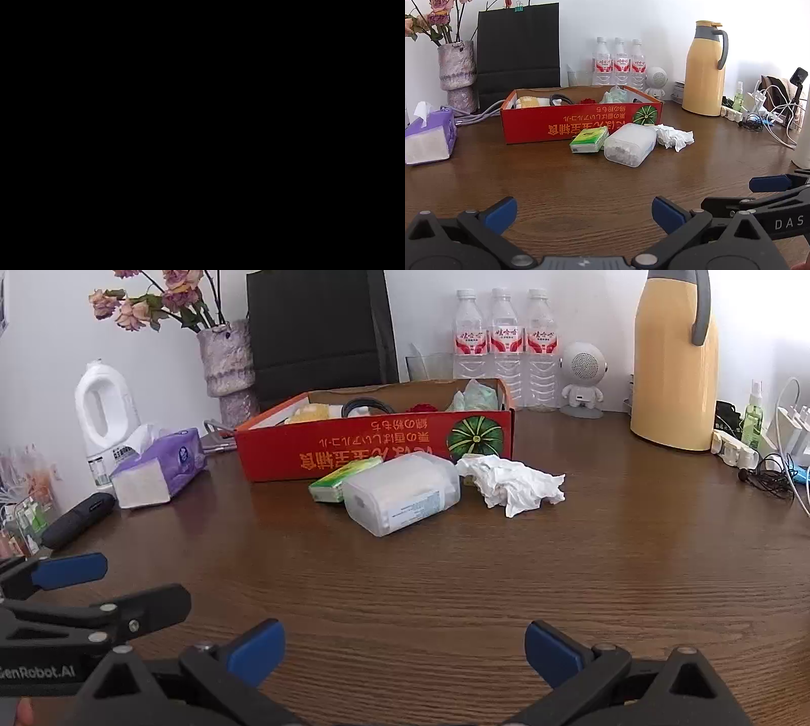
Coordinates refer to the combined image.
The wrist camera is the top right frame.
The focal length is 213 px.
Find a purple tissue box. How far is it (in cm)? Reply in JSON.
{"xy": [429, 139], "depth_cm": 30.5}
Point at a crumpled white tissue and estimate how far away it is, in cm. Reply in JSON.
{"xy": [672, 137], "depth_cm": 37.8}
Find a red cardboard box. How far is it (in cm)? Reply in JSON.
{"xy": [580, 127], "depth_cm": 41.1}
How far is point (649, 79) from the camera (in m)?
0.702
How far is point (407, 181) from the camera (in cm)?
26.6
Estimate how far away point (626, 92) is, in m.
0.584
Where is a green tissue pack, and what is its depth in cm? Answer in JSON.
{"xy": [588, 141], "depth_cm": 34.6}
